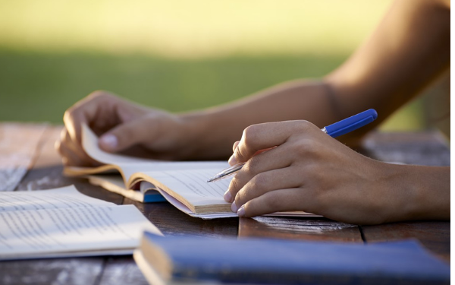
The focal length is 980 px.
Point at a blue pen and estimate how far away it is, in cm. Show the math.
Position in the image: (328, 130)
Edge pixels: (207, 180), (377, 113)
Size in pixels = √((377 − 207)² + (180 − 113)²) = 183 px
True size ≈ 14.2 cm
Distance = focal length × true size ÷ size in pixels = 980 × 14.2 ÷ 183 = 76.0 cm
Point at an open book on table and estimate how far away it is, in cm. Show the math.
Position in the image: (161, 180)
Edge pixels: (68, 166), (307, 214)
Size in pixels = √((307 − 68)² + (214 − 166)²) = 244 px
True size ≈ 20.3 cm
Distance = focal length × true size ÷ size in pixels = 980 × 20.3 ÷ 244 = 81.5 cm
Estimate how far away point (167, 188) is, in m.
0.770
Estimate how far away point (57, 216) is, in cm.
72.4
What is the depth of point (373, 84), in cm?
103.8
